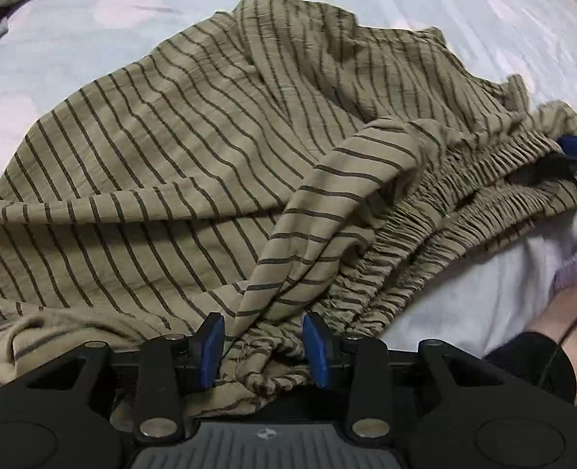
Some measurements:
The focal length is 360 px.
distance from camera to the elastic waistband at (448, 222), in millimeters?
212 mm

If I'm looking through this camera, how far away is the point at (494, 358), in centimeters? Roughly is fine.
21 cm

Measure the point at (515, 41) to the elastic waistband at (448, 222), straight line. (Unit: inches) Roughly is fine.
15 in

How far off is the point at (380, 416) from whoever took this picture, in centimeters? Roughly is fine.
6 cm

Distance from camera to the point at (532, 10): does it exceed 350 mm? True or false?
True

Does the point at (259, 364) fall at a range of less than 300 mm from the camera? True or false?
True

